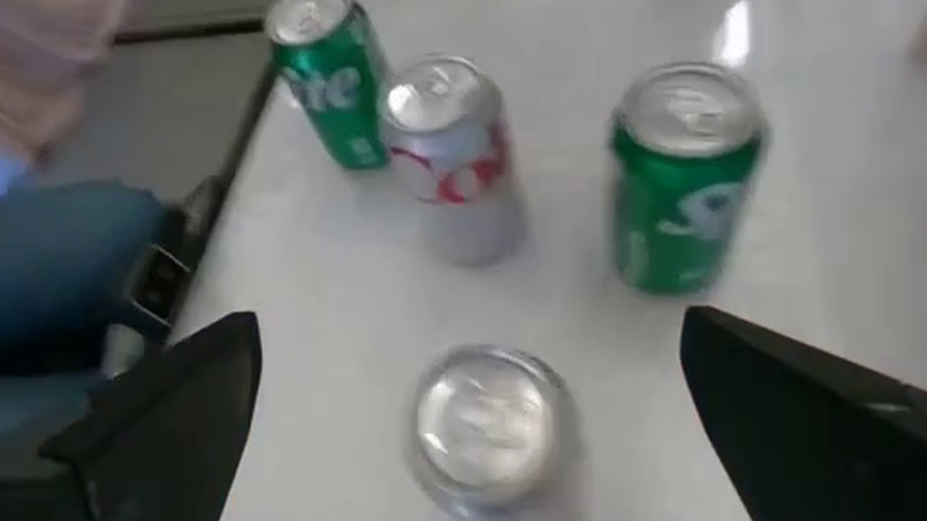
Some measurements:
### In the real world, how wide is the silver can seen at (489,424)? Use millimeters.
56 millimeters

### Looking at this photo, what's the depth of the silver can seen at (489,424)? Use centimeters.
21.1 centimeters

